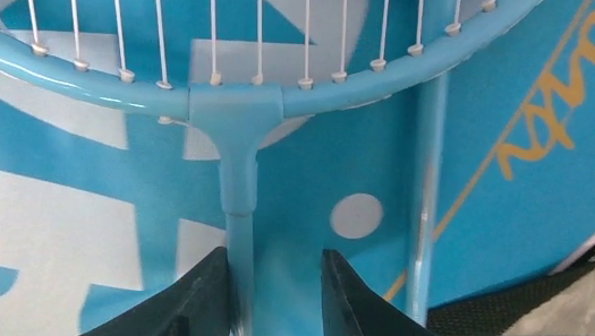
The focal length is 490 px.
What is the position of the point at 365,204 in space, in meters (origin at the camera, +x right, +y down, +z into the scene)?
(0.020, 0.011, 0.146)

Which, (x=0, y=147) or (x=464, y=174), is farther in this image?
(x=464, y=174)

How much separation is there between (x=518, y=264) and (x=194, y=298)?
0.11 meters

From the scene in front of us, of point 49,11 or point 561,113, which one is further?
point 561,113

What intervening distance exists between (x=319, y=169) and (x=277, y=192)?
0.01 metres

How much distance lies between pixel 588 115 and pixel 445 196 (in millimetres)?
48

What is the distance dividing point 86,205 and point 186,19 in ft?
0.18

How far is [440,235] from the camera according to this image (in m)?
0.15

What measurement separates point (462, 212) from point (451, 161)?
0.02 m

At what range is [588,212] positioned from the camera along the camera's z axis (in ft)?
0.51

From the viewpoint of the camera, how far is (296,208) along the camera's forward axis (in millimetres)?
143

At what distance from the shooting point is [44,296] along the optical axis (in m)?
0.14

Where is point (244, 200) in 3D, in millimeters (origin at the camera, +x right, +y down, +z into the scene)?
(-14, 9, 127)

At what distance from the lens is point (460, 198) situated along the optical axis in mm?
150

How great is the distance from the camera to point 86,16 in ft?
0.38

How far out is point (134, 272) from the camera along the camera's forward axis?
0.14m

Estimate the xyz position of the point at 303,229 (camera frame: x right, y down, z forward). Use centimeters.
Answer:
(0.2, 1.8, 14.5)

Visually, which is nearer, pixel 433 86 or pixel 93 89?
pixel 93 89

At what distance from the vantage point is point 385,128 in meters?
0.14

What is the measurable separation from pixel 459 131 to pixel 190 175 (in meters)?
0.08

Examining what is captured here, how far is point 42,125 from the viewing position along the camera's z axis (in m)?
0.12
